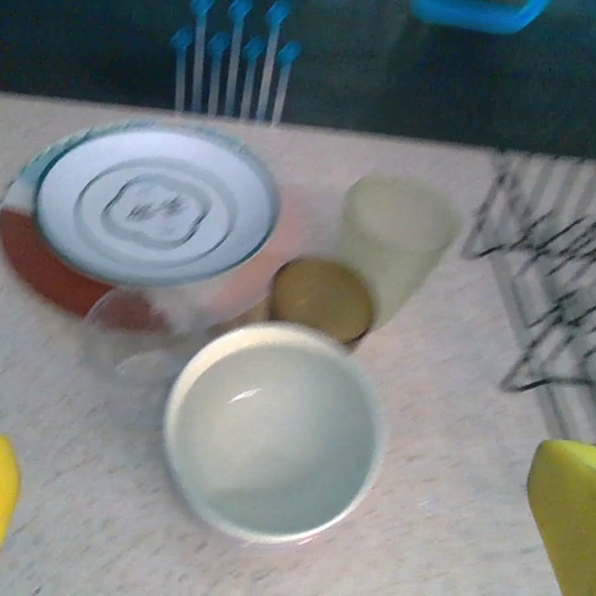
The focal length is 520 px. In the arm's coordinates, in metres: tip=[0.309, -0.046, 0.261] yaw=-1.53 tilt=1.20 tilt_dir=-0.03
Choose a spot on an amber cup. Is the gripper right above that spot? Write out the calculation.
Amber cup: at (319, 297)
Spot straight below the gripper: below the picture
Error right in the picture ≈ 0.061 m
Error up in the picture ≈ 0.179 m
Picture right, in the arm's axes = (cos(yaw), sin(yaw)) = (cos(-1.53), sin(-1.53)) = (0.041, -0.999)
Picture up, in the arm's axes = (-sin(yaw), cos(yaw)) = (0.999, 0.041)
Move = error right × picture right + error up × picture up = 0.061 × (0.041, -0.999) + 0.179 × (0.999, 0.041) = (0.181, -0.054) m
New position = tip + move = (0.309, -0.046) + (0.181, -0.054) = (0.490, -0.100) m
Distance to move = √(0.181² + (-0.054)²) = 0.189 m
Lined up (within 0.02 m)? 0.189 ≥ 0.02, so no
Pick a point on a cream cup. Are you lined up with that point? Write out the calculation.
Cream cup: at (273, 430)
Spot straight below the gripper: below the picture
Error right in the picture ≈ 0.040 m
Error up in the picture ≈ 0.108 m
Picture right, in the arm's axes = (cos(yaw), sin(yaw)) = (cos(-1.53), sin(-1.53)) = (0.041, -0.999)
Picture up, in the arm's axes = (-sin(yaw), cos(yaw)) = (0.999, 0.041)
Move = error right × picture right + error up × picture up = 0.040 × (0.041, -0.999) + 0.108 × (0.999, 0.041) = (0.110, -0.036) m
New position = tip + move = (0.309, -0.046) + (0.110, -0.036) = (0.419, -0.082) m
Distance to move = √(0.110² + (-0.036)²) = 0.116 m
Lined up (within 0.02 m)? 0.116 ≥ 0.02, so no
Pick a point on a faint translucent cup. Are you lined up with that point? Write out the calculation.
Faint translucent cup: at (125, 334)
Spot straight below the gripper: below the picture
Error right in the picture ≈ -0.065 m
Error up in the picture ≈ 0.173 m
Picture right, in the arm's axes = (cos(yaw), sin(yaw)) = (cos(-1.53), sin(-1.53)) = (0.041, -0.999)
Picture up, in the arm's axes = (-sin(yaw), cos(yaw)) = (0.999, 0.041)
Move = error right × picture right + error up × picture up = -0.065 × (0.041, -0.999) + 0.173 × (0.999, 0.041) = (0.170, 0.072) m
New position = tip + move = (0.309, -0.046) + (0.170, 0.072) = (0.479, 0.026) m
Distance to move = √(0.170² + 0.072²) = 0.185 m
Lined up (within 0.02 m)? 0.185 ≥ 0.02, so no
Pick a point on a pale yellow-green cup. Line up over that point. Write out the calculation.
Pale yellow-green cup: at (396, 234)
Spot straight below the gripper: below the picture
Error right in the picture ≈ 0.115 m
Error up in the picture ≈ 0.228 m
Picture right, in the arm's axes = (cos(yaw), sin(yaw)) = (cos(-1.53), sin(-1.53)) = (0.041, -0.999)
Picture up, in the arm's axes = (-sin(yaw), cos(yaw)) = (0.999, 0.041)
Move = error right × picture right + error up × picture up = 0.115 × (0.041, -0.999) + 0.228 × (0.999, 0.041) = (0.232, -0.106) m
New position = tip + move = (0.309, -0.046) + (0.232, -0.106) = (0.541, -0.152) m
Distance to move = √(0.232² + (-0.106)²) = 0.255 m
Already lined up (within 0.02 m)? 0.255 ≥ 0.02, so no
